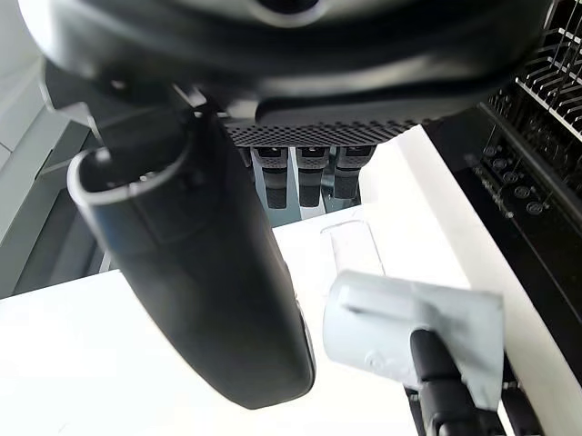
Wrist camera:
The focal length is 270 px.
What's the range from the camera to the point at (x=470, y=34) (centimeters)?
Answer:
Approx. 4.1 centimeters.
How far back from the lens is the point at (x=476, y=407) (centimeters)?
Answer:
Approx. 12.5 centimeters.
I'd like the distance from the camera to the point at (x=310, y=126). (in centimeters)
Answer:
Approx. 7.5 centimeters.
Compared with the point at (x=145, y=47), is the point at (x=416, y=193) closer to the camera? Answer yes or no.
Answer:
No.
